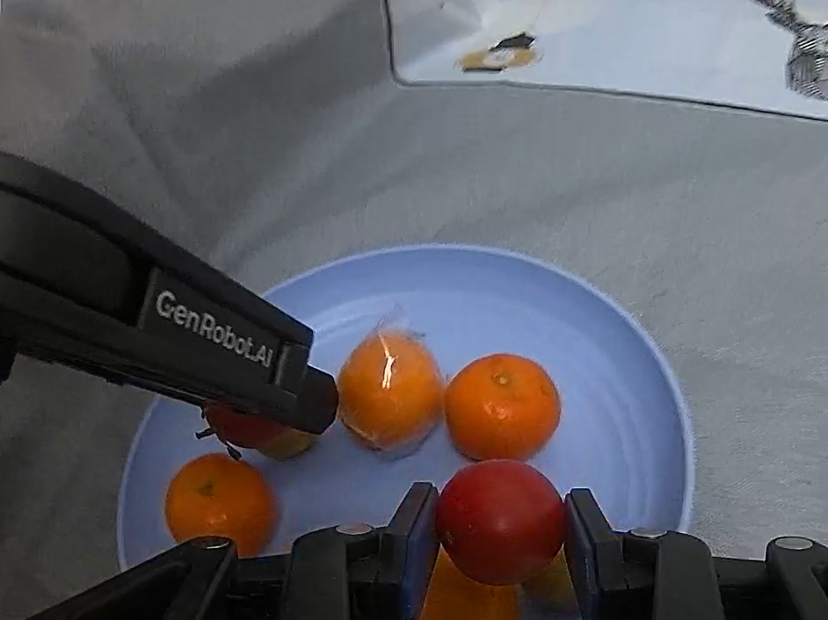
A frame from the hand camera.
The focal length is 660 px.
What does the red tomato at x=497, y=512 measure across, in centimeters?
roughly 2.5 cm
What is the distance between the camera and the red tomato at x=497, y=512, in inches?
roughly 5.0 in
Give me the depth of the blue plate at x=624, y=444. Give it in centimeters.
roughly 21.2 cm
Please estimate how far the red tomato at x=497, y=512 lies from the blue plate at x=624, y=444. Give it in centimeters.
roughly 9.5 cm
